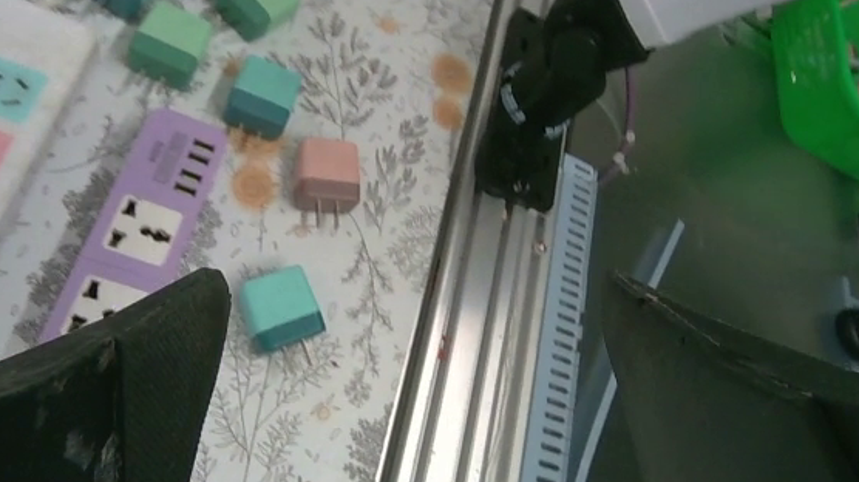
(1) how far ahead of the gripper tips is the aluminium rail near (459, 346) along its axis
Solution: 12.1cm
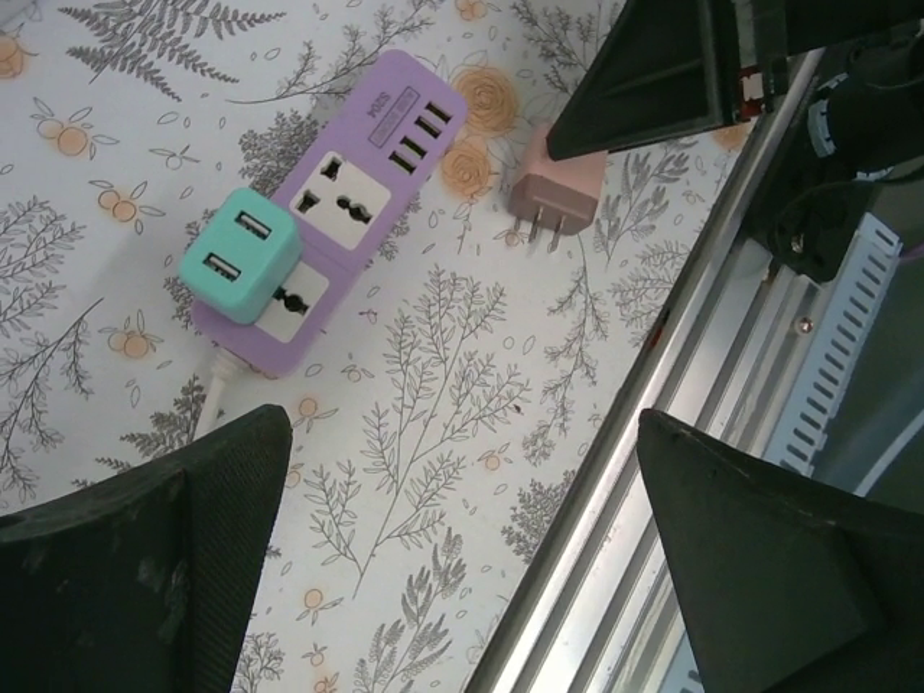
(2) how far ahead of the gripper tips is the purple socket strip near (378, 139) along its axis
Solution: 15.5cm
